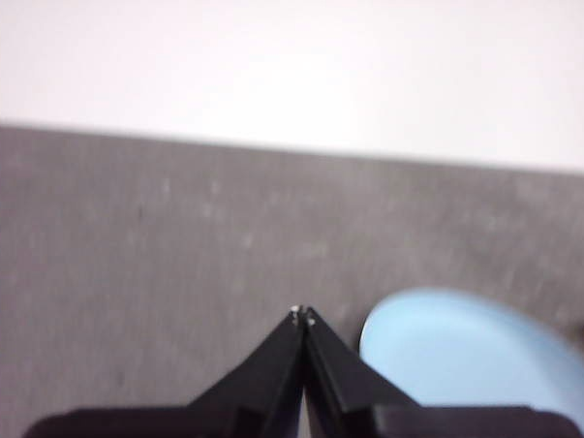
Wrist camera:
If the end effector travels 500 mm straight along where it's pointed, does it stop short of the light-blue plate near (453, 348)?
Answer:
no
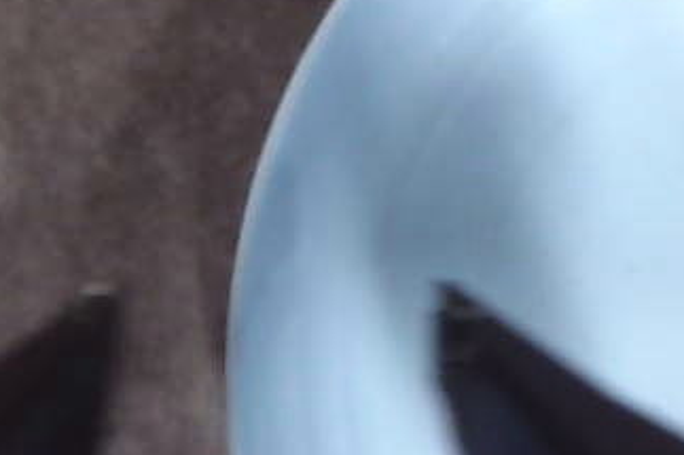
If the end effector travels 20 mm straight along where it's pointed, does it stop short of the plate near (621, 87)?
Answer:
yes
